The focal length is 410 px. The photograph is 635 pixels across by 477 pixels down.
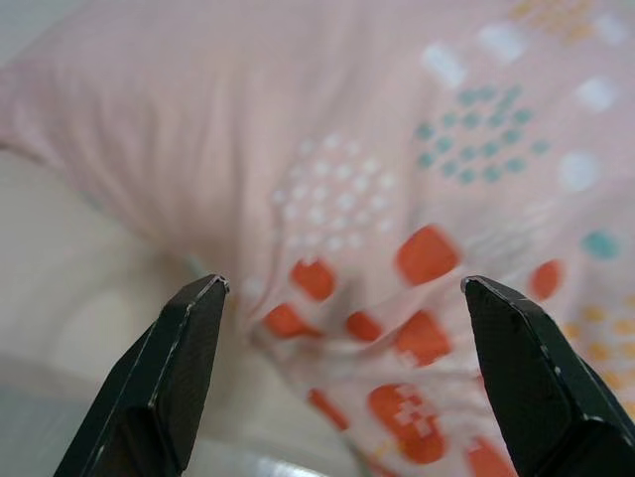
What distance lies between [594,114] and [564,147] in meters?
0.024

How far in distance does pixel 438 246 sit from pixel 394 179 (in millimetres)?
40

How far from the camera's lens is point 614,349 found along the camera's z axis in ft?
0.611

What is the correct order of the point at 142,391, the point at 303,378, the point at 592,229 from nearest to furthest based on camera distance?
the point at 142,391 → the point at 592,229 → the point at 303,378

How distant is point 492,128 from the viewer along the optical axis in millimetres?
199

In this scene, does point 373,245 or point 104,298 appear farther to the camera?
point 104,298

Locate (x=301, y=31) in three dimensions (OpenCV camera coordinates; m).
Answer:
(-0.010, -0.114, 0.222)

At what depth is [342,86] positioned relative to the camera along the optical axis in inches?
8.37

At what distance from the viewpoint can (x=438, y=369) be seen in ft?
0.687

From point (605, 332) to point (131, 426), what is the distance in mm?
205

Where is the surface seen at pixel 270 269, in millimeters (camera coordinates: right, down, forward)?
(-28, 18, 230)

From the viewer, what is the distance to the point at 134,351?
0.076 m

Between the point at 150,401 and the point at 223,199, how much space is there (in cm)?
17.1

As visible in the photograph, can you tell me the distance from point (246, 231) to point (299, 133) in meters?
0.061

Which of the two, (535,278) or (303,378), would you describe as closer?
(535,278)

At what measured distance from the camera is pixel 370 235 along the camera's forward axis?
208mm

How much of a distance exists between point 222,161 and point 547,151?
166 mm

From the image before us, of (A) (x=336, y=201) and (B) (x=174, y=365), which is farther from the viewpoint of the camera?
(A) (x=336, y=201)

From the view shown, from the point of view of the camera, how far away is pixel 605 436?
64mm

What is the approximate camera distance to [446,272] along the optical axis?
0.201 meters

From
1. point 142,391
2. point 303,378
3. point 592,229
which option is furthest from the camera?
point 303,378

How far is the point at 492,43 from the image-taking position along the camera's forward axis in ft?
0.683

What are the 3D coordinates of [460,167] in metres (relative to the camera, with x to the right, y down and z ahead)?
(0.069, -0.034, 0.198)
